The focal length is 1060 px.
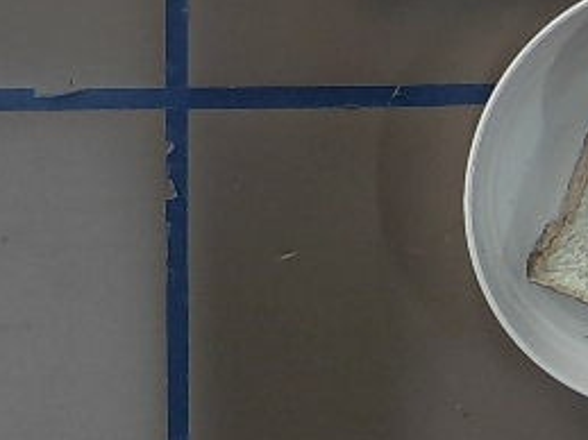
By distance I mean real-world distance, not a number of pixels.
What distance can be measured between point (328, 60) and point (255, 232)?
8.7 centimetres

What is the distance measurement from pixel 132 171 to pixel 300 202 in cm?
7.9

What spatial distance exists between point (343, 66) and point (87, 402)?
0.660 feet

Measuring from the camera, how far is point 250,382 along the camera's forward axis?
0.518m

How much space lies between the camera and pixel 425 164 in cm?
49.8

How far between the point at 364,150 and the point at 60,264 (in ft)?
0.496

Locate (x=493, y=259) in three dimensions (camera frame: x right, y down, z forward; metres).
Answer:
(0.091, 0.018, 0.494)

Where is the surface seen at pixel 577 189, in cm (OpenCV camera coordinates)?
(13.0, -1.5, 49.7)

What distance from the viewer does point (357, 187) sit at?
19.60 inches

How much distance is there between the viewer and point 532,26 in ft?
1.596

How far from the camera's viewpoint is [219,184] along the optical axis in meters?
0.490

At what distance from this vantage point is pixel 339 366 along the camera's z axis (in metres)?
0.521

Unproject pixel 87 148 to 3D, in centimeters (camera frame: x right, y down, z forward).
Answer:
(-9.4, -3.3, 47.9)

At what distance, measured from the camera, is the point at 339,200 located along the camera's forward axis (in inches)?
19.62

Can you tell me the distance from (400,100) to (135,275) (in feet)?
0.485

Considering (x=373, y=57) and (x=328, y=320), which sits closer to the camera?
(x=373, y=57)

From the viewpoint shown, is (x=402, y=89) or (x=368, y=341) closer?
(x=402, y=89)

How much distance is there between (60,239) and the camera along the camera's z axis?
48.9 cm

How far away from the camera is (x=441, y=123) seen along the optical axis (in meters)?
0.494

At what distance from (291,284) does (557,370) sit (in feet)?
0.411
